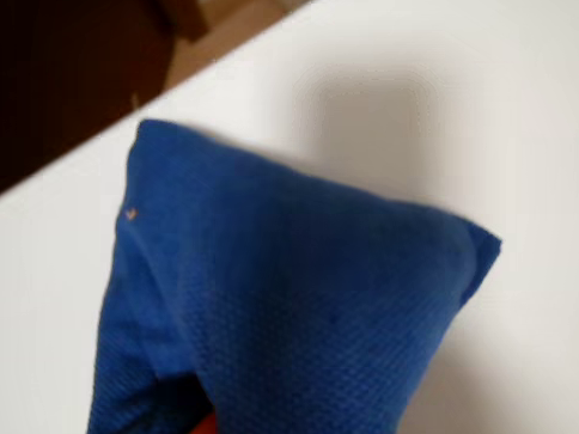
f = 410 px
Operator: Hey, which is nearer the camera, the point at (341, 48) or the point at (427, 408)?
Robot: The point at (427, 408) is the nearer one.
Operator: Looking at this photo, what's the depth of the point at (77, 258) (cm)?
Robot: Approximately 12.5 centimeters.
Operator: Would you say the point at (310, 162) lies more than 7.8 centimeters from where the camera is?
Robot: yes
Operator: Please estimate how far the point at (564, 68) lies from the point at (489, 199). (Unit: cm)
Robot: It comes to 5.0 centimeters.
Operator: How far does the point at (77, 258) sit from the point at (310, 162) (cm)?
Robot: It's about 7.6 centimeters.
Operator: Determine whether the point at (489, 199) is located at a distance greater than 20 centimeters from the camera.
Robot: no
